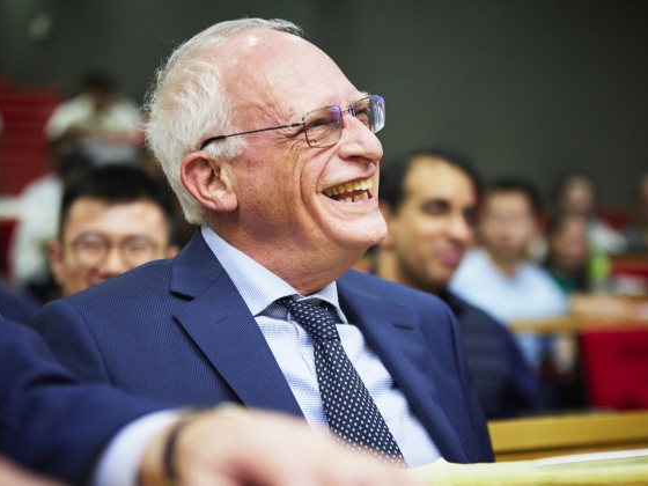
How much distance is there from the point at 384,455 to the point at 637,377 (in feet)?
4.92

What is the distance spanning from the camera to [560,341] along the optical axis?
3.74 m

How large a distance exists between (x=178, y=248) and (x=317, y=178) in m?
0.99

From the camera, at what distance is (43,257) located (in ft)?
12.8

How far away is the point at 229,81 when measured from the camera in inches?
55.3

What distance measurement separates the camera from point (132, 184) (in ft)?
6.92

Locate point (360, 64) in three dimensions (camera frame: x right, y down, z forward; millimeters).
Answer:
(346, -1698, 7430)

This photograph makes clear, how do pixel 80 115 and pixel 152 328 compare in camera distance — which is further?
pixel 80 115

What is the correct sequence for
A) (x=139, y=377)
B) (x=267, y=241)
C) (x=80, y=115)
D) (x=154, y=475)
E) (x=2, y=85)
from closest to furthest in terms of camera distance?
(x=154, y=475), (x=139, y=377), (x=267, y=241), (x=80, y=115), (x=2, y=85)

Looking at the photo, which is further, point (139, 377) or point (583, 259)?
point (583, 259)

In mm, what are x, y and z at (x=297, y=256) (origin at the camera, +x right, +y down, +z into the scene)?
(-46, 23, 1382)

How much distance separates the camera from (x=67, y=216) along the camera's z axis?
82.4 inches

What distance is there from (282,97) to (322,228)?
0.24 meters

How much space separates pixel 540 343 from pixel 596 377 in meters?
1.38

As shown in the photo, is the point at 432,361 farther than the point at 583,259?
No

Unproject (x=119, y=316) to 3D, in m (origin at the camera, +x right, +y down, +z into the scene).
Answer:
(-0.32, 0.12, 1.24)

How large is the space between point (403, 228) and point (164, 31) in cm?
619

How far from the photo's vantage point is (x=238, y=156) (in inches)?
55.7

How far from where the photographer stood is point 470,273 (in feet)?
12.4

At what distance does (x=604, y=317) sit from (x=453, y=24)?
4.75 m

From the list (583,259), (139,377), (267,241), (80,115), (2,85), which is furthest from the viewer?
(2,85)

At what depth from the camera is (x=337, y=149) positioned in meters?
1.40

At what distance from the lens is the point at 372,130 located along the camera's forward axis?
151 cm
